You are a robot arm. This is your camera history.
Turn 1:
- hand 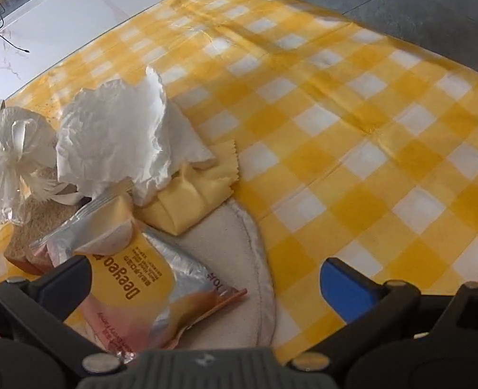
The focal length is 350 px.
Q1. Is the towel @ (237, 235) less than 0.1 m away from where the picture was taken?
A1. no

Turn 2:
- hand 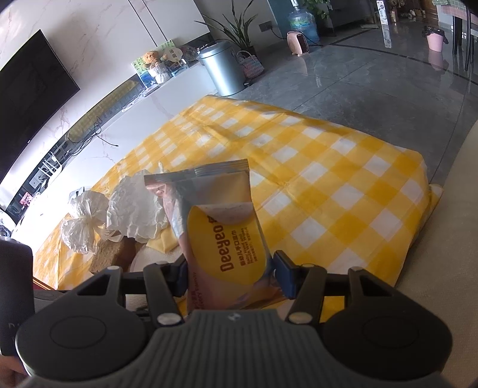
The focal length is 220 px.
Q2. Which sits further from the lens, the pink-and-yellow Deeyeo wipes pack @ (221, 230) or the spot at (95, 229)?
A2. the spot at (95, 229)

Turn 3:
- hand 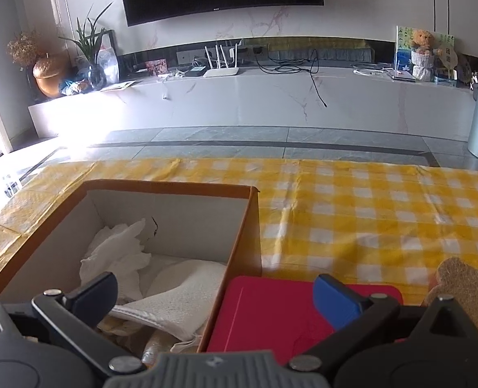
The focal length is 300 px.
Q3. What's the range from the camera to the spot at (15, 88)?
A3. 1.90 m

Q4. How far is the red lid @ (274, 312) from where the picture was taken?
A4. 0.17 m

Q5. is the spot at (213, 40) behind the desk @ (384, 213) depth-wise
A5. yes

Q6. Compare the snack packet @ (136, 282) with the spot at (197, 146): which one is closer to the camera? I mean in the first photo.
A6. the snack packet @ (136, 282)

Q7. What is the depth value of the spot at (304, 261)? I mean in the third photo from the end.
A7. 0.21 m

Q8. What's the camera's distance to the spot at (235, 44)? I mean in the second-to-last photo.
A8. 1.54 m

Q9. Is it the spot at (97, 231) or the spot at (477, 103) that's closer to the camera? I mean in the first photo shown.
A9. the spot at (97, 231)

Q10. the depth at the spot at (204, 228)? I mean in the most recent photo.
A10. 0.33 m

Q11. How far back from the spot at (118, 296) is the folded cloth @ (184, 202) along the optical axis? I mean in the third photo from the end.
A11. 0.05 m

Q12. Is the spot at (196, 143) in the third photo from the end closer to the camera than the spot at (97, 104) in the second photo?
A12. yes

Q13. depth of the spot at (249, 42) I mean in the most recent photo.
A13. 1.65 m

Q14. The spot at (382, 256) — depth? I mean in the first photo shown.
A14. 0.20 m

